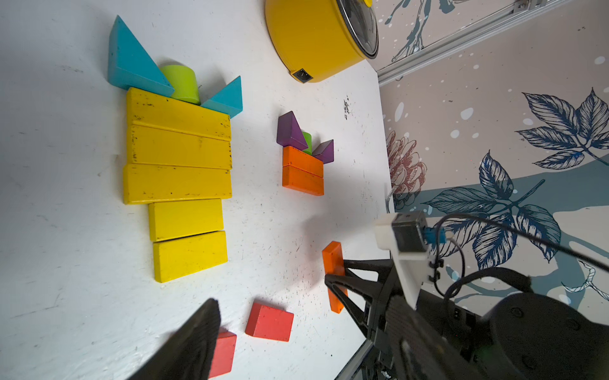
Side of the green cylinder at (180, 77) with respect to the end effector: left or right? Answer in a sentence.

Measured against the claw, the green cylinder at (180, 77) lies left.

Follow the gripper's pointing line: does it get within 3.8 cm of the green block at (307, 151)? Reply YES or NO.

YES

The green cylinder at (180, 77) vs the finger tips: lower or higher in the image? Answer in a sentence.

The green cylinder at (180, 77) is higher in the image.

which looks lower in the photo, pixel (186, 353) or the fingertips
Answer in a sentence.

Pixel (186, 353) is lower in the photo.

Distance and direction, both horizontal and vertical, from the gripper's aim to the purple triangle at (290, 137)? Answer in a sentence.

Relative to where the gripper currently aims, the purple triangle at (290, 137) lies 1.7 cm to the left and 0.8 cm up.

